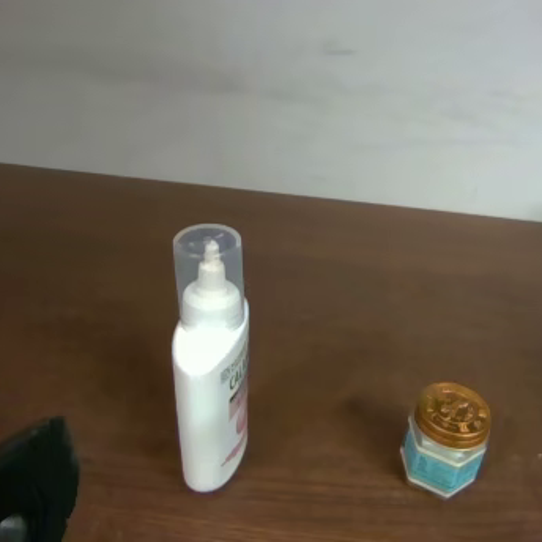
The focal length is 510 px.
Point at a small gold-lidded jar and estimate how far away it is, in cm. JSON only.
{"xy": [443, 449], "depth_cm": 26.4}
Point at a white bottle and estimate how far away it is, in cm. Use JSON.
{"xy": [211, 330], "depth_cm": 22.6}
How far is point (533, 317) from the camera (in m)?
0.447
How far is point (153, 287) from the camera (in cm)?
43.1
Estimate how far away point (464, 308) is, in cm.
44.9
